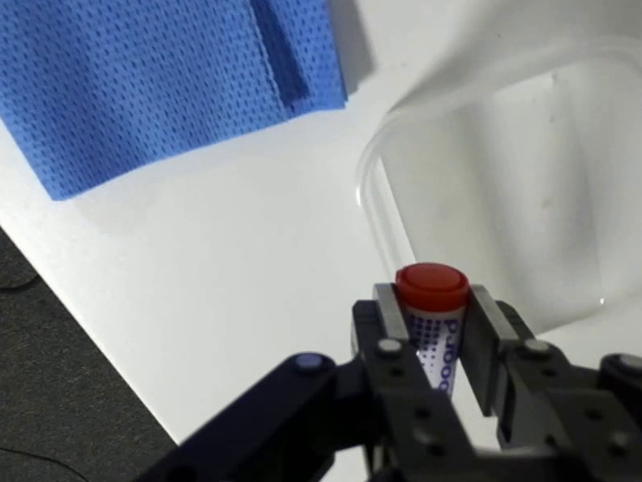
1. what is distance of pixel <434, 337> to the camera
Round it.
16 cm
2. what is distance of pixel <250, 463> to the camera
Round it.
9 cm
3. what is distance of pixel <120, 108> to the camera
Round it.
24 cm
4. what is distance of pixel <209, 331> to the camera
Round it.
31 cm
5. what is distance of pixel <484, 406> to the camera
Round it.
14 cm
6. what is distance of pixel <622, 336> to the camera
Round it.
33 cm
